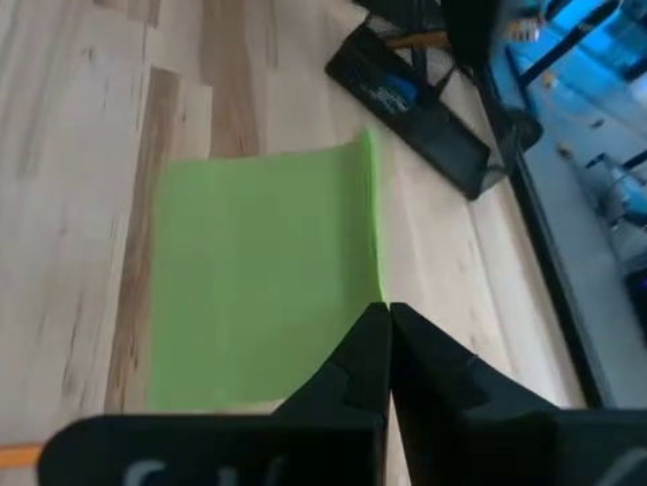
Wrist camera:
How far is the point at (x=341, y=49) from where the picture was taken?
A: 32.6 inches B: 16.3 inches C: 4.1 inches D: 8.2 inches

B

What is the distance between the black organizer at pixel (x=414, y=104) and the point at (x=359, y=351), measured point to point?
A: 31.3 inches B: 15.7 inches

B

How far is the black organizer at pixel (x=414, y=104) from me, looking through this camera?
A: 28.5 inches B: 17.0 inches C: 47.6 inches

B

